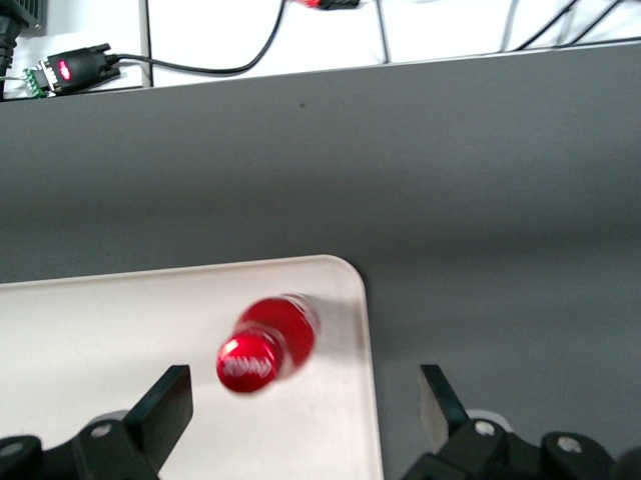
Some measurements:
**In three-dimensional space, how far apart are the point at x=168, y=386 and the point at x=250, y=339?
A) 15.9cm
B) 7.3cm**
B) 7.3cm

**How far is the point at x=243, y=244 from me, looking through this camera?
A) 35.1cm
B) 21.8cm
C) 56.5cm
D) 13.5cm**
A) 35.1cm

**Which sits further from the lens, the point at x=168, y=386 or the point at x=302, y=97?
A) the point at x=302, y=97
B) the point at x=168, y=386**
A) the point at x=302, y=97

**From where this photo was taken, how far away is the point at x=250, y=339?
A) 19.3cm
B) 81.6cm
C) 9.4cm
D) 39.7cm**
A) 19.3cm

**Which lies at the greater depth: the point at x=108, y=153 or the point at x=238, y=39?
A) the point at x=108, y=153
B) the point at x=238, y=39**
B) the point at x=238, y=39

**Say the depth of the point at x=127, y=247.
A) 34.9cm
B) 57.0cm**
A) 34.9cm

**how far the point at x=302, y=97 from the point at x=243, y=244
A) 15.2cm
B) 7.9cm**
A) 15.2cm

